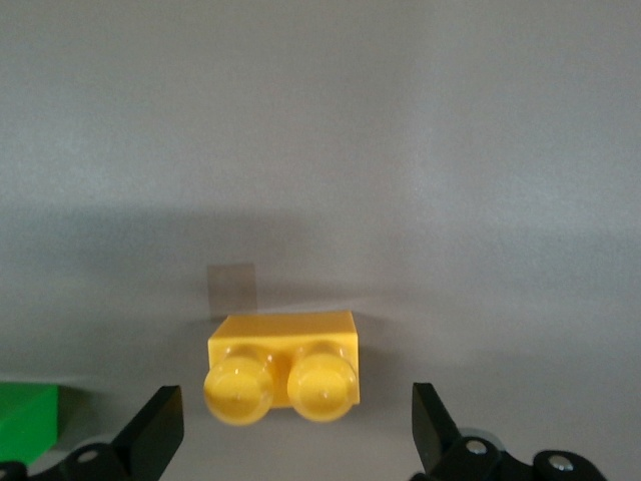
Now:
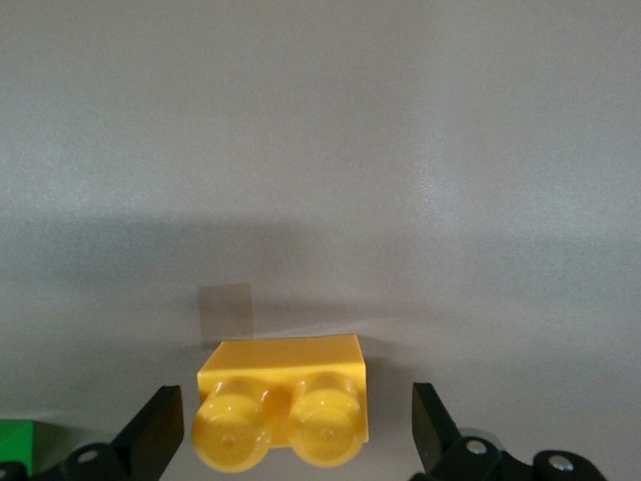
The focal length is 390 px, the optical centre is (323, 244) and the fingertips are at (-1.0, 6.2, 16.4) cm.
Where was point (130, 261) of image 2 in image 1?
[145, 241]
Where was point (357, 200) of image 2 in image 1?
[352, 188]
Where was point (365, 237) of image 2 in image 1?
[359, 223]
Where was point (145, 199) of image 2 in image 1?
[159, 185]
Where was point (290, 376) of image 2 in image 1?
[290, 343]
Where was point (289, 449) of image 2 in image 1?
[290, 408]
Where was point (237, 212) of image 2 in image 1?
[243, 198]
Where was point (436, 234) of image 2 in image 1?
[424, 221]
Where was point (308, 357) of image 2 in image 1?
[307, 328]
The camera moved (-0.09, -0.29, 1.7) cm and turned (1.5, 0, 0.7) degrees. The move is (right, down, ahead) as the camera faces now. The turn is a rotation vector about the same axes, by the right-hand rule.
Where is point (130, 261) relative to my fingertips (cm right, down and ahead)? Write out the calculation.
Same point in image 1: (145, 241)
Lens distortion: small
Without the rotation = (145, 241) rotated by (-1.5, 0, -0.7) degrees = (145, 253)
Disparity in x = 145 - 130 = 15 px
Pixels from centre = 145 - 323 = -178 px
Depth = (focal length × move right - pixels from centre × move ahead) / disparity = (390 × (-0.09) - (-178) × 1.7) / 15 = (-35.1 - (-302.6)) / 15 = 267.5 / 15 = 17.8 cm
Right of the camera = (x - centre x) × depth / focal length = (130 - 323) × 17.8 / 390 = -8.8 cm
Down from the camera = (y - centre y) × depth / focal length = (261 - 244) × 17.8 / 390 = 0.8 cm
From the fingertips = (right, down, depth) - fingertips = (-8.8, 0.8, 17.8) - (-1.0, 6.2, 16.4) = (-7.8, -5.4, 1.4) cm
Would closing now pinch that exact spot? no
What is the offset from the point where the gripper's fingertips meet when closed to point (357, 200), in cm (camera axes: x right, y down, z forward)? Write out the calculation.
Same point in image 1: (352, 188)
Lens distortion: small
Without the rotation = (352, 188) rotated by (-1.5, 0, -0.7) degrees = (351, 198)
Disparity in x = 351 - 357 = -6 px, too small to triangulate
Depth by eye ≈ 17.8 cm
Right of the camera = (x - centre x) × depth / focal length = (357 - 323) × 17.8 / 390 = 1.6 cm
Down from the camera = (y - centre y) × depth / focal length = (200 - 244) × 17.8 / 390 = -2.0 cm
From the fingertips = (right, down, depth) - fingertips = (1.6, -2.0, 17.8) - (-1.0, 6.2, 16.4) = (2.6, -8.2, 1.4) cm
Would closing now pinch that exact spot? no
